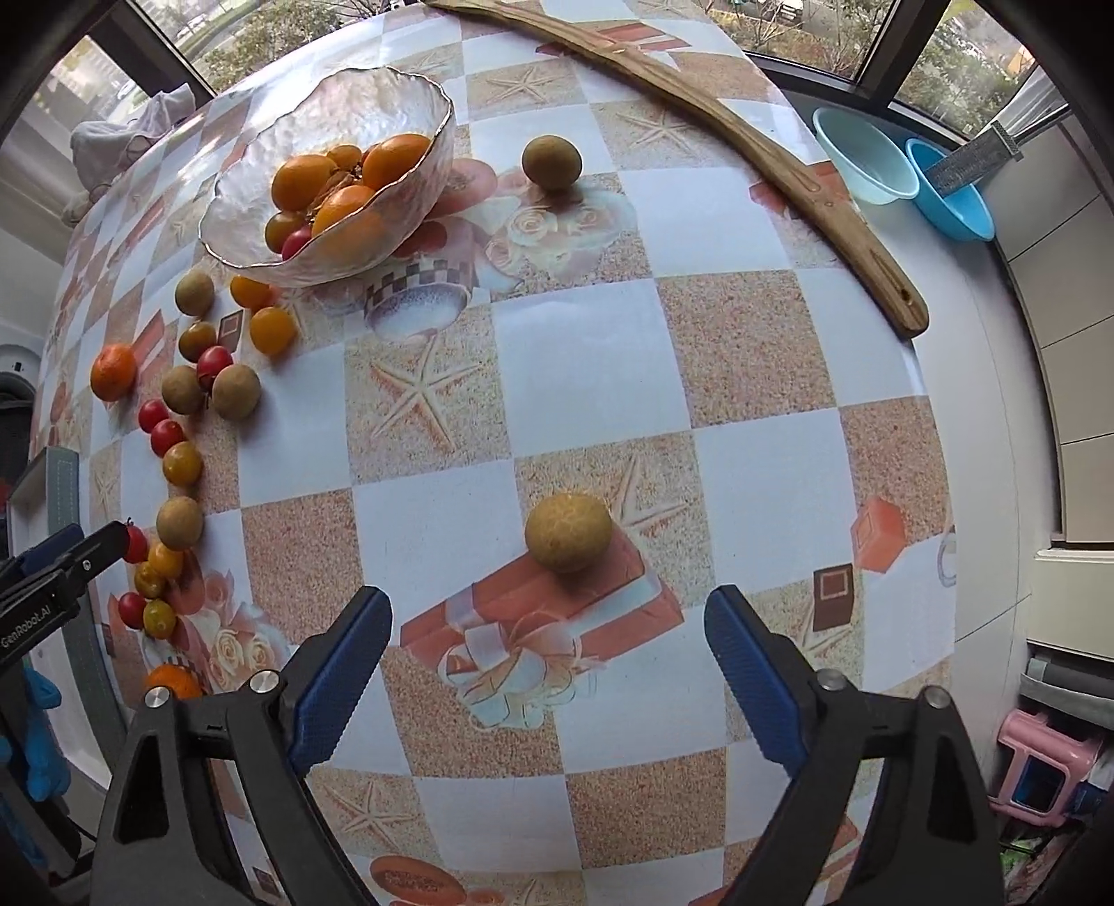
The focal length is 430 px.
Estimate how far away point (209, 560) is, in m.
0.163
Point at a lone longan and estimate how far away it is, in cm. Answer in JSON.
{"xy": [569, 533], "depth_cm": 12.8}
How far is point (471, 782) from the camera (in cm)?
14.4
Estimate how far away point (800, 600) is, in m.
0.139
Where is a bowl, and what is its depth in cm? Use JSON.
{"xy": [293, 173], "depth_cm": 14.1}
